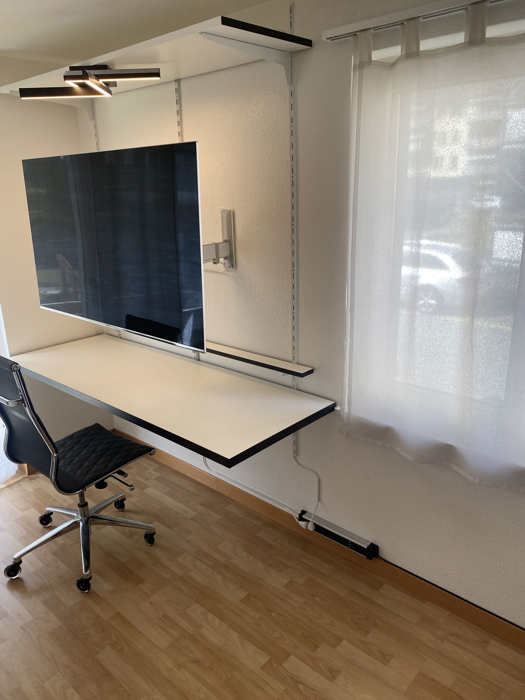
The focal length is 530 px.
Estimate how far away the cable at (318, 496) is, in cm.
267.0
